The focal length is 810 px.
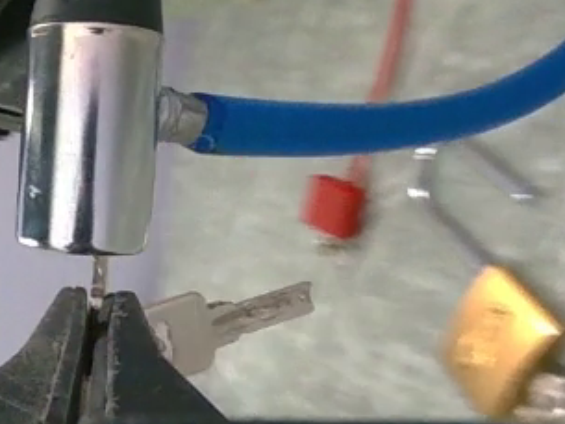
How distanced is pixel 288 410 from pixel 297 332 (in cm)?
5.4

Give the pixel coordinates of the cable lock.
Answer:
[86,143]

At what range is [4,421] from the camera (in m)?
0.081

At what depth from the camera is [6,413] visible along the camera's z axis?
84mm

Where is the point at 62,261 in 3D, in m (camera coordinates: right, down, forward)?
(-0.229, 0.052, 0.810)

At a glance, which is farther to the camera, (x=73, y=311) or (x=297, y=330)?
(x=297, y=330)

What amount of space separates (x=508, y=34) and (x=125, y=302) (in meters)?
0.311

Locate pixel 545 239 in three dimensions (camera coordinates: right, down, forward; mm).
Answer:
(110, 12, 372)

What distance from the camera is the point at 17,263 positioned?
31.05 inches

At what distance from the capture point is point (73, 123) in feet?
0.420

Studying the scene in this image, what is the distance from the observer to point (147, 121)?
0.134 m

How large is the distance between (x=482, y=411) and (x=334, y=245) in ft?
0.568

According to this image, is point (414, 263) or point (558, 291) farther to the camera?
point (414, 263)

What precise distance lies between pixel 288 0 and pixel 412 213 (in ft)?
0.711

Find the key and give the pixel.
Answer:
[184, 334]

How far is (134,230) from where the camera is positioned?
134 millimetres

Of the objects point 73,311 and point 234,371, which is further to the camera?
point 234,371

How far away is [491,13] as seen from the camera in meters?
0.407

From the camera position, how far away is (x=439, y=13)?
1.446 ft
